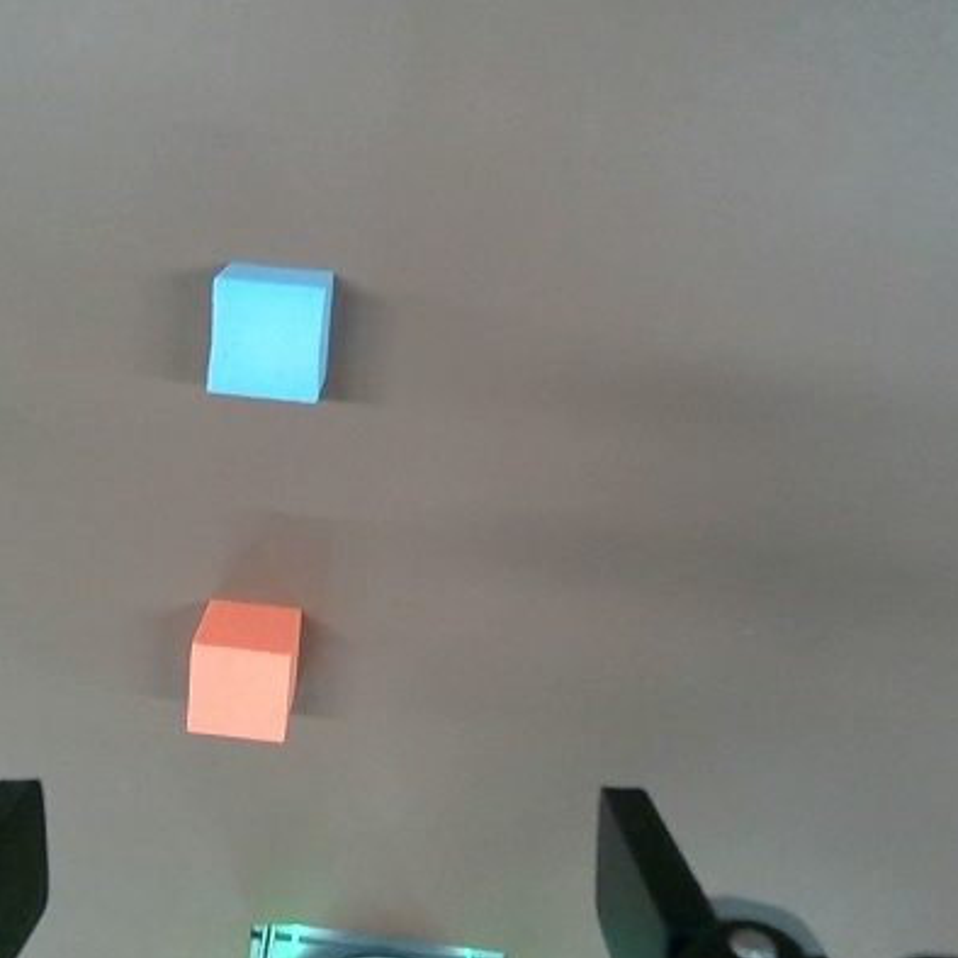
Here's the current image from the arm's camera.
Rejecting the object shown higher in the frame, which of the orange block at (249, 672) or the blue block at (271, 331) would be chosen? the orange block
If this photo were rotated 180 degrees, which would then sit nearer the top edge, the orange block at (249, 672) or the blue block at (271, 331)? the orange block
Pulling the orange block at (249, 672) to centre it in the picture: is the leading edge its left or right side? right
